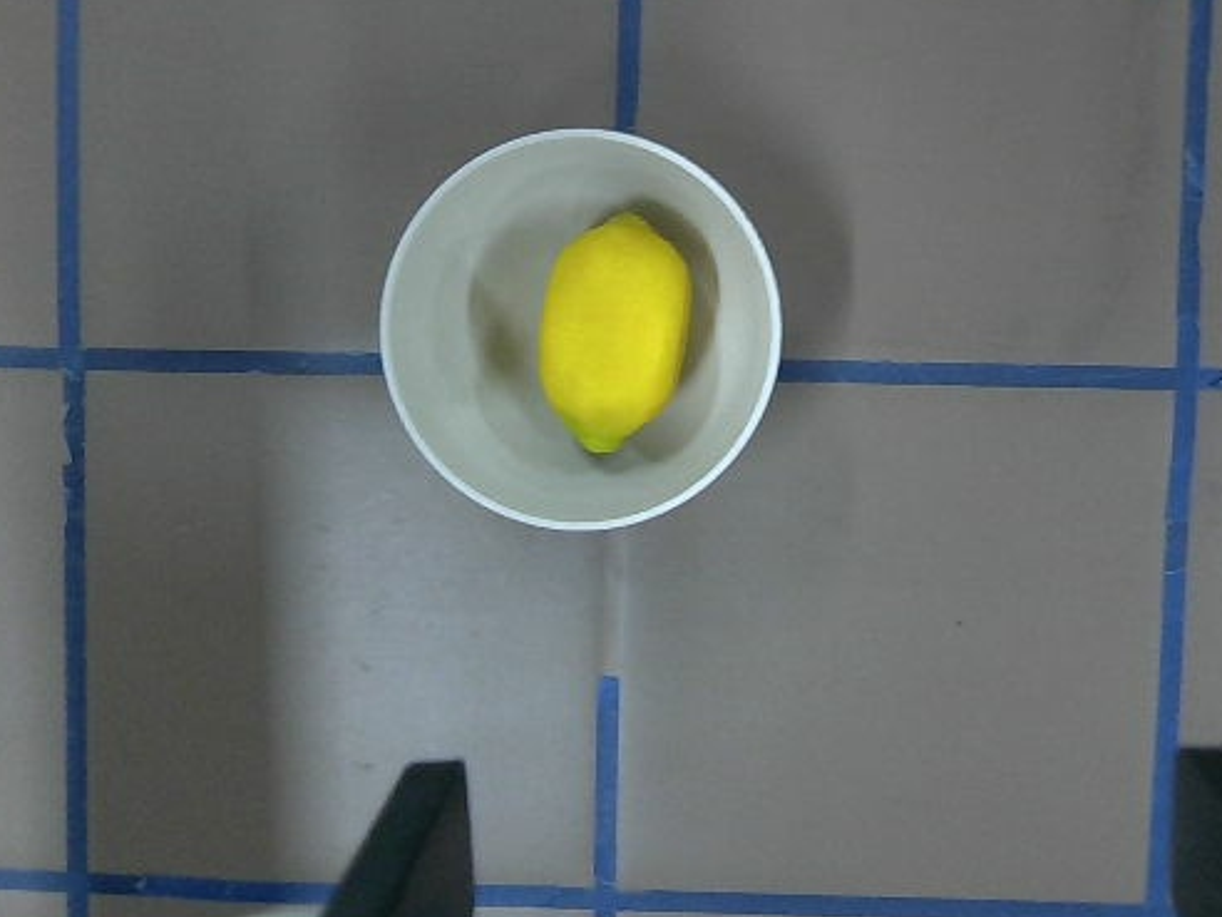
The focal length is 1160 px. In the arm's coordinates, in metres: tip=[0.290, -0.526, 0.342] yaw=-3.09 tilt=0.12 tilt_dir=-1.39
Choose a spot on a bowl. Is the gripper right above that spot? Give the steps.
Bowl: pixel (478, 252)
Spot straight below the gripper: (771, 497)
Gap right in the image ~ -0.118 m
Gap up in the image ~ 0.106 m
Image right, in the arm's axes = (cos(yaw), sin(yaw)) = (cos(-3.09), sin(-3.09)) = (-0.999, -0.052)
Image up, in the arm's axes = (-sin(yaw), cos(yaw)) = (0.052, -0.999)
Move = gap right * image right + gap up * image up = -0.118 * (-0.999, -0.052) + 0.106 * (0.052, -0.999) = (0.123, -0.100) m
Goal = tip + move = (0.290, -0.526) + (0.123, -0.100) = (0.413, -0.626) m
Distance to move = sqrt(0.123**2 + (-0.100)**2) = 0.159 m
Lined up (within 0.02 m)? 0.159 >= 0.02, so no
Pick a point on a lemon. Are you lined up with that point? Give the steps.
Lemon: pixel (614, 319)
Spot straight below the gripper: (771, 497)
Gap right in the image ~ -0.059 m
Gap up in the image ~ 0.076 m
Image right, in the arm's axes = (cos(yaw), sin(yaw)) = (cos(-3.09), sin(-3.09)) = (-0.999, -0.052)
Image up, in the arm's axes = (-sin(yaw), cos(yaw)) = (0.052, -0.999)
Move = gap right * image right + gap up * image up = -0.059 * (-0.999, -0.052) + 0.076 * (0.052, -0.999) = (0.063, -0.073) m
Goal = tip + move = (0.290, -0.526) + (0.063, -0.073) = (0.353, -0.599) m
Distance to move = sqrt(0.063**2 + (-0.073)**2) = 0.096 m
Lined up (within 0.02 m)? 0.096 >= 0.02, so no
